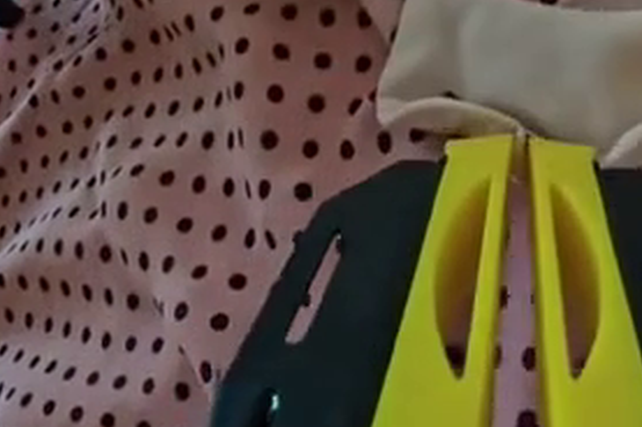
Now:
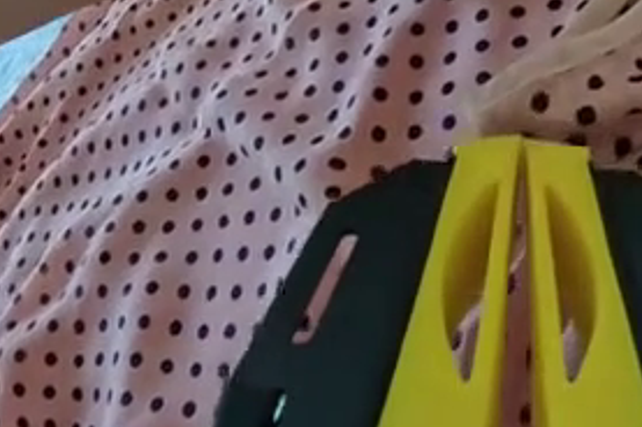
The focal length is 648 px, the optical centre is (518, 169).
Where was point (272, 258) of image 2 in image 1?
out of view
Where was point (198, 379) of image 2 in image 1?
out of view
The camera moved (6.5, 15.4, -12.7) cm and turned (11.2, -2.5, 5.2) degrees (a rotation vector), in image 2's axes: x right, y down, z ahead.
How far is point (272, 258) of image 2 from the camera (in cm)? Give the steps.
Match in image 1: out of view, so can't triangulate
Depth ≈ 31.3 cm
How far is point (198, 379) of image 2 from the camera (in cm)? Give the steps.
Match in image 1: out of view, so can't triangulate
Depth ≈ 29.4 cm
